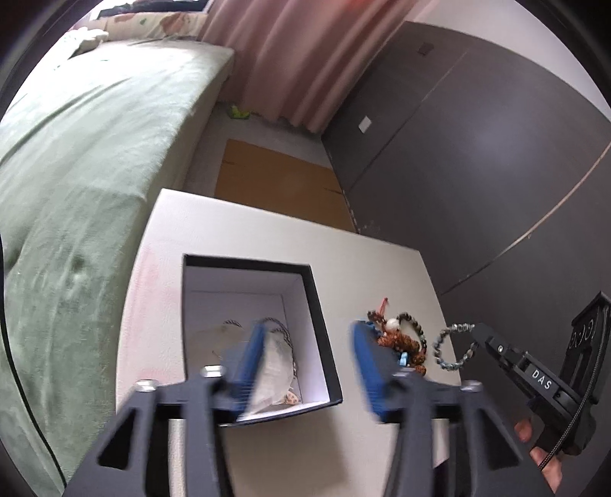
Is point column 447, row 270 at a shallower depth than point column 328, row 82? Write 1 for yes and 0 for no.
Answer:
1
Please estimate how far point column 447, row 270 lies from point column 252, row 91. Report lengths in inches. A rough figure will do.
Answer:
55 inches
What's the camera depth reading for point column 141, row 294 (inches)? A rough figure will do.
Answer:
6 inches
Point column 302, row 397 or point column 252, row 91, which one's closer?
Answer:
Point column 302, row 397
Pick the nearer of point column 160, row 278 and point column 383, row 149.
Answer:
Point column 160, row 278
